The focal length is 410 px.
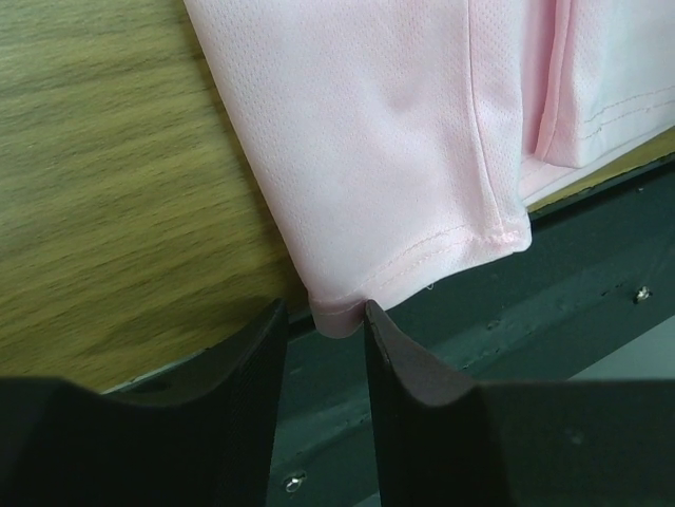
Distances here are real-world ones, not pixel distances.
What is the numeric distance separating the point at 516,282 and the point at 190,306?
15.6 cm

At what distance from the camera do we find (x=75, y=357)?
0.421 ft

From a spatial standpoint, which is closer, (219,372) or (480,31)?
(219,372)

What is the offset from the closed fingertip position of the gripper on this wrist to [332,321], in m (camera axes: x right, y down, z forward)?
(0.004, 0.005, 0.006)

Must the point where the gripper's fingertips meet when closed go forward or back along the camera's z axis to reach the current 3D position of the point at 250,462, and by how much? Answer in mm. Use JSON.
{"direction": "back", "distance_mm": 59}

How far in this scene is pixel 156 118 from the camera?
0.11 m

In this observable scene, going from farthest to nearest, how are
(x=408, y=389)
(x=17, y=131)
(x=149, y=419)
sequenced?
(x=17, y=131) → (x=408, y=389) → (x=149, y=419)

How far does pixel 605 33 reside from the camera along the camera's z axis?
5.66 inches

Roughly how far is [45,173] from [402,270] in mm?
116

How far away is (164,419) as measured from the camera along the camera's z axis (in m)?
0.05

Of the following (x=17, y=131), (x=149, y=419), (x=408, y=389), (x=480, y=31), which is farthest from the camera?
(x=480, y=31)

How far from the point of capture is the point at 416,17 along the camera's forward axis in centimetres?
12.7

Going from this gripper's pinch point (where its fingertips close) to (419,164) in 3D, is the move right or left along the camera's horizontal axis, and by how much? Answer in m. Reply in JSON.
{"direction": "right", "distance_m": 0.035}

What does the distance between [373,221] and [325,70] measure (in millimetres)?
53

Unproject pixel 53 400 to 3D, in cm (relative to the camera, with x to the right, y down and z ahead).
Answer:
(-2.4, 1.2, 3.5)

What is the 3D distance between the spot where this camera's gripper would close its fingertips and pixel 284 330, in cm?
1.8

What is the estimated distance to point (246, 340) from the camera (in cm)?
10.3

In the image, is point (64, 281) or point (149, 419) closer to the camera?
point (149, 419)

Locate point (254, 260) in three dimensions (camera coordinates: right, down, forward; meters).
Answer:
(-0.029, 0.001, 0.141)

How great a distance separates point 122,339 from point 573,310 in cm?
23.4

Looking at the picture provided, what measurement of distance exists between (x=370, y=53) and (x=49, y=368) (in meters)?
0.14

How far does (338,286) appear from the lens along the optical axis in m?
0.15

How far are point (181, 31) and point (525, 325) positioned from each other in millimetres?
210

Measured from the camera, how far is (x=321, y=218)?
0.453ft

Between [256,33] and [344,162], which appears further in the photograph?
[344,162]

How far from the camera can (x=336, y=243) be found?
0.473ft

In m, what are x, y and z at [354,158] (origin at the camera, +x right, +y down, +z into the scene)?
(0.005, -0.033, 0.137)
